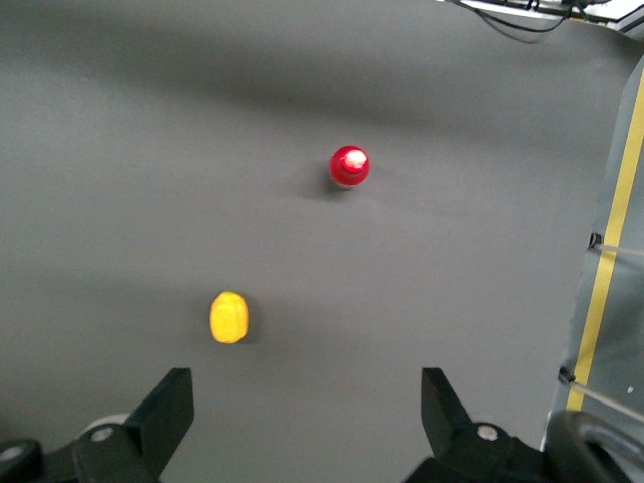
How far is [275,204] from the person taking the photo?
59.7 centimetres

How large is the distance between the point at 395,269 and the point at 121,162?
45.3cm

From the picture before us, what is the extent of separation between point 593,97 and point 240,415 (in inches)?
29.53

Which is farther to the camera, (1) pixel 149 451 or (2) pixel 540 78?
(2) pixel 540 78

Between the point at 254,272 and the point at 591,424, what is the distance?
0.507 meters

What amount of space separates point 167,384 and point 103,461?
0.136 feet

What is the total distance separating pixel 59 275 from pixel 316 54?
52.1 cm

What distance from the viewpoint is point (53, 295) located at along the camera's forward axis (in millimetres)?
604

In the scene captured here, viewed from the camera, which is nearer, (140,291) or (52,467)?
(52,467)

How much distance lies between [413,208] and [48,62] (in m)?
0.587

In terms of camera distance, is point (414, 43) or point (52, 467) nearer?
point (52, 467)

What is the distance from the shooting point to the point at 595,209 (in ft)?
2.001

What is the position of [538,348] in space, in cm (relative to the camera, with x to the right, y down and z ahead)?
(34.8, 17.5, 63.1)

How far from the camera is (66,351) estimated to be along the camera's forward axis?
0.613 m

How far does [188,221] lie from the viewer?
597 millimetres

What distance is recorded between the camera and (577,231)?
0.613 metres

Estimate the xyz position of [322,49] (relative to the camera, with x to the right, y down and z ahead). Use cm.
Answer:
(-0.6, -28.7, 57.6)

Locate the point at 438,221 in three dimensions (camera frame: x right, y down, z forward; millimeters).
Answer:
(174, -31, 606)

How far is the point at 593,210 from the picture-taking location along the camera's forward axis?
61.0 cm

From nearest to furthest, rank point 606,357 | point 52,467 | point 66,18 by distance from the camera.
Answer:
point 52,467
point 66,18
point 606,357

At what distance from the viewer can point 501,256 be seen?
0.614m

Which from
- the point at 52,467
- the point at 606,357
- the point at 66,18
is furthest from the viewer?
the point at 606,357

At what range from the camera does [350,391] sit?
631mm
